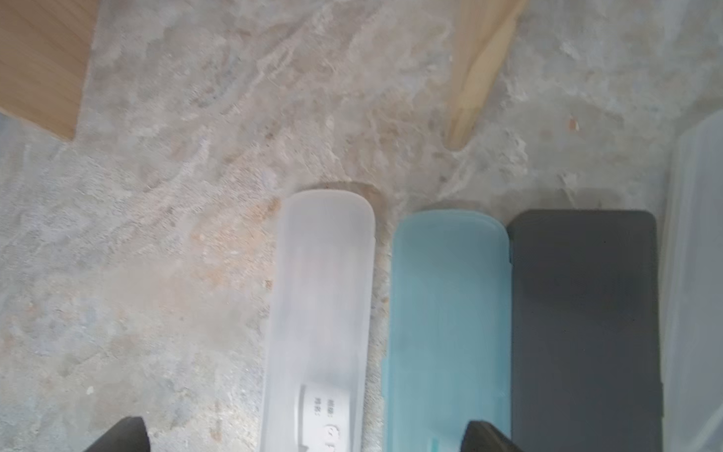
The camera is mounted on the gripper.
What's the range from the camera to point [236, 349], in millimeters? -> 261 mm.
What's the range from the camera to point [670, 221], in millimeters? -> 244 mm.
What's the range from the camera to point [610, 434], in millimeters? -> 209 mm.
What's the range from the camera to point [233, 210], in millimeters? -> 282 mm.
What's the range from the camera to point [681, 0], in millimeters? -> 267 mm.
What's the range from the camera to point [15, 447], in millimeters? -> 267 mm.
